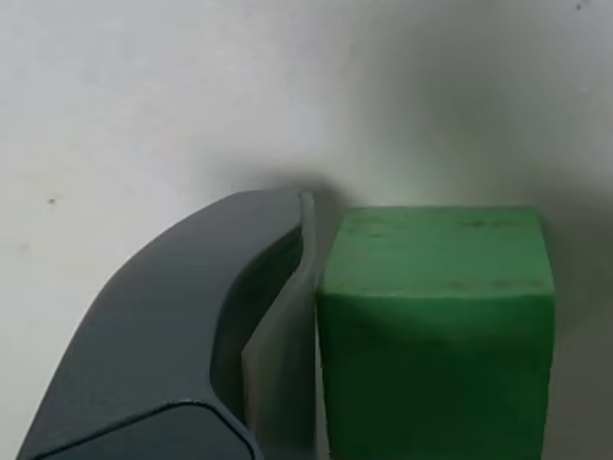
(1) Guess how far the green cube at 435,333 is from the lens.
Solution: 4.4 inches, roughly.
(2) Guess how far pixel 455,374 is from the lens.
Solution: 4.5 inches, roughly.
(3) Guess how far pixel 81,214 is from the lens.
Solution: 6.4 inches, roughly.
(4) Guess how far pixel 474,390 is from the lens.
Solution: 4.5 inches, roughly.
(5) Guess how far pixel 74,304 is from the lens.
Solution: 6.8 inches, roughly.
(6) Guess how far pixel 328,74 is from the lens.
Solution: 5.4 inches, roughly.
